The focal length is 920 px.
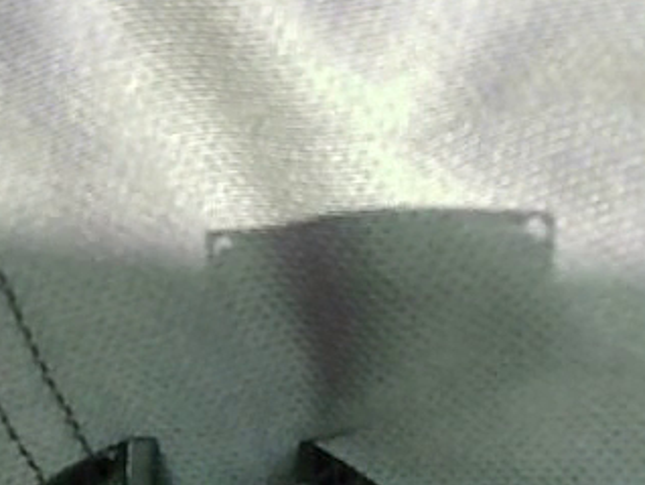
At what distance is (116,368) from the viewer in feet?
0.407

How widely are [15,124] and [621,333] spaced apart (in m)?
0.094

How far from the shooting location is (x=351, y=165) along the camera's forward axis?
0.446 feet

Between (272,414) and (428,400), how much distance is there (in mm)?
25

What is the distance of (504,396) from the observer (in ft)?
0.461

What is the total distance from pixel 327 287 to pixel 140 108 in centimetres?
3.7

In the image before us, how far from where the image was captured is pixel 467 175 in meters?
0.141

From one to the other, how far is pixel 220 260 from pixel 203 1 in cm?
3.5

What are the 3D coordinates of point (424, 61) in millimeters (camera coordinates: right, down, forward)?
(14, -26, 139)

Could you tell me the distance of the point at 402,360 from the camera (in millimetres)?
140

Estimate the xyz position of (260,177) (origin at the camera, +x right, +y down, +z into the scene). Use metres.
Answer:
(-0.009, -0.009, 0.131)

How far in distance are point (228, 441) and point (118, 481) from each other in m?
0.019

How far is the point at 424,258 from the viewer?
0.139 metres

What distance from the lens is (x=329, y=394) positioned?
0.449ft

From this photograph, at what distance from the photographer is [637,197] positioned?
0.146 m

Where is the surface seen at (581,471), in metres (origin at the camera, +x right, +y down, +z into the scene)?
(0.038, 0.034, 0.138)

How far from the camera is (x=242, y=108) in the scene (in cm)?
13.1

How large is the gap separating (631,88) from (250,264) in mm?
63
